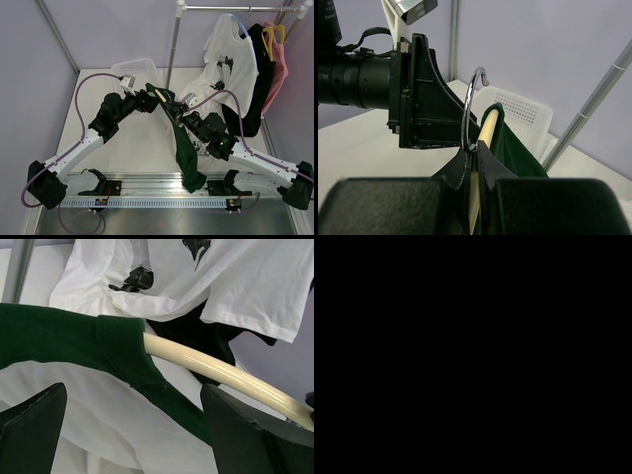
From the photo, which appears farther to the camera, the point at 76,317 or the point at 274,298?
the point at 274,298

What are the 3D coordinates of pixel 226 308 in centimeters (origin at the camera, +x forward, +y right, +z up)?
(47.9, 12.4, 8.7)

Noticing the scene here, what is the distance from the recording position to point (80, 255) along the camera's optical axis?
597 mm

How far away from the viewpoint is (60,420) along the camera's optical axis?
0.14m

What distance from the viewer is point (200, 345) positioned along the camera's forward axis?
0.68 meters

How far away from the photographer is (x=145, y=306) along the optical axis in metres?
0.55

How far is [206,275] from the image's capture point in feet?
1.60

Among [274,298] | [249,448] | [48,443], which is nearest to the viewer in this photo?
[249,448]

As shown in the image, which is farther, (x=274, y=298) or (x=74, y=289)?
(x=74, y=289)

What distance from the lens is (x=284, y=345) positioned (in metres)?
0.73

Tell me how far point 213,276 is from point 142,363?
15.38 inches

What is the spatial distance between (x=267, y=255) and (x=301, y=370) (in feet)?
1.38

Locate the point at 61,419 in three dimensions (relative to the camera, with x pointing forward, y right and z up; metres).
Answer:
(0.139, -0.052, -0.034)

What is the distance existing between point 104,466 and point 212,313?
32.5 centimetres

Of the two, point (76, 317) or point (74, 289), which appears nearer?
point (76, 317)

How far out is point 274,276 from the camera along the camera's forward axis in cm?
43.4

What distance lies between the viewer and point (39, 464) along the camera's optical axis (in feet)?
0.35

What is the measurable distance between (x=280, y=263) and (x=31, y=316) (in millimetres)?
405

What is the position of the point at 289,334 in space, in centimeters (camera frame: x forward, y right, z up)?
(45.3, 22.1, 3.6)

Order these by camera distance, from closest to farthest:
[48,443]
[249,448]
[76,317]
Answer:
1. [249,448]
2. [48,443]
3. [76,317]

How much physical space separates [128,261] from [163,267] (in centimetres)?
8.7

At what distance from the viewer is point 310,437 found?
0.256 feet

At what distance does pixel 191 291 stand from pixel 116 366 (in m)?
0.40
